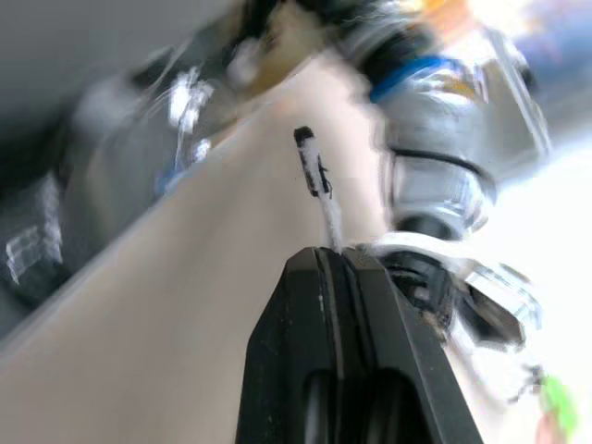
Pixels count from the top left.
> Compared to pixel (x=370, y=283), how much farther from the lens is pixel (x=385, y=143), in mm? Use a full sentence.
The extra depth of pixel (x=385, y=143) over pixel (x=370, y=283) is 200 mm.
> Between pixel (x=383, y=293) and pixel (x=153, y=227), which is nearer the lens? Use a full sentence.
Between pixel (x=153, y=227) and pixel (x=383, y=293), the one more in the foreground is pixel (x=383, y=293).
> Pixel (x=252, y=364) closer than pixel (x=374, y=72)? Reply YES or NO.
YES
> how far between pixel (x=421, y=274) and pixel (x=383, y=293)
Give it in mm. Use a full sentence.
The estimated distance from pixel (x=383, y=293) to pixel (x=421, y=274) is 160 mm.
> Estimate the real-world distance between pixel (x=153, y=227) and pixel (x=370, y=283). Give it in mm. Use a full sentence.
The actual distance between pixel (x=153, y=227) and pixel (x=370, y=283) is close to 140 mm.
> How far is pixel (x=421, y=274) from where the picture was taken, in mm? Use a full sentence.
From the lens, pixel (x=421, y=274) is about 218 mm away.
